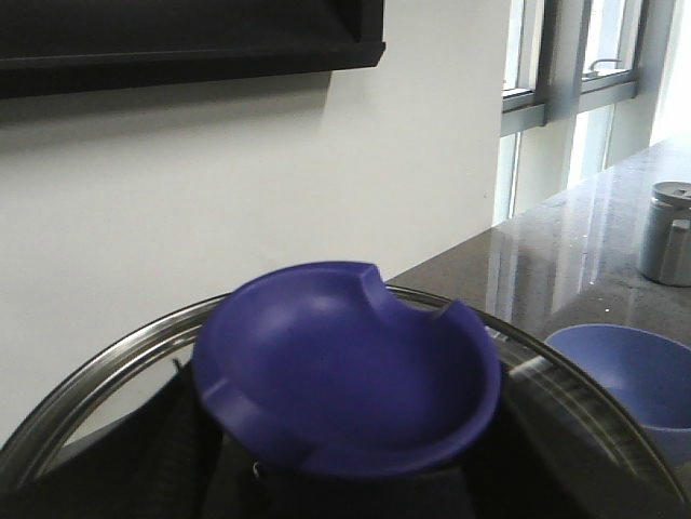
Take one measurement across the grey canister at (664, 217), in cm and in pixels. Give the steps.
Actual size ≈ 13.9 cm
Edge pixels: (664, 182), (664, 283)
Size in pixels = 283 - 182 = 101 px
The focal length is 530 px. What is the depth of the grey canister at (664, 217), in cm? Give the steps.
Depth = focal length · actual size / size in pixels = 530 · 13.9 / 101 = 72.9 cm
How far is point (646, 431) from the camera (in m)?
0.15
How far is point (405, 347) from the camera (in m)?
0.12
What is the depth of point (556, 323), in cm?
64.0
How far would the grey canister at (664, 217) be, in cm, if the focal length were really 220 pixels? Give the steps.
Depth = focal length · actual size / size in pixels = 220 · 13.9 / 101 = 30.3 cm
